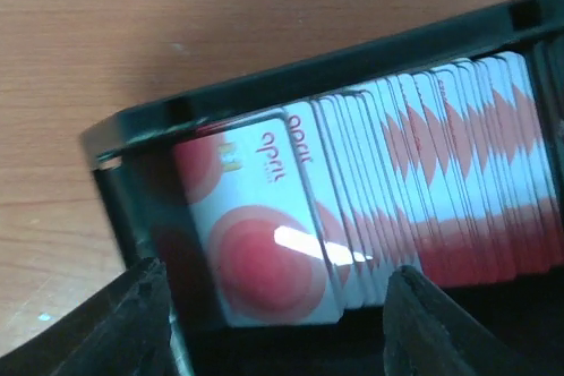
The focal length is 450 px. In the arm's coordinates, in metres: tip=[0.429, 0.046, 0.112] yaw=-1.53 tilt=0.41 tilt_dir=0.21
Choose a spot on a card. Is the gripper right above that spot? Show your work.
Card: pixel (250, 212)
Where the gripper would land: (297, 194)
Offset right in the image ≈ -0.019 m
Offset up in the image ≈ -0.007 m
Image right, in the arm's axes = (cos(yaw), sin(yaw)) = (cos(-1.53), sin(-1.53)) = (0.041, -0.999)
Image up, in the arm's axes = (-sin(yaw), cos(yaw)) = (0.999, 0.041)
Move = offset right · image right + offset up · image up = -0.019 · (0.041, -0.999) + (-0.007) · (0.999, 0.041) = (-0.008, 0.019) m
Target = tip + move = (0.429, 0.046) + (-0.008, 0.019) = (0.421, 0.065) m
Length of the move = √((-0.008)² + 0.019²) = 0.021 m
Lined up (within 0.02 m)? 0.021 ≥ 0.02, so no
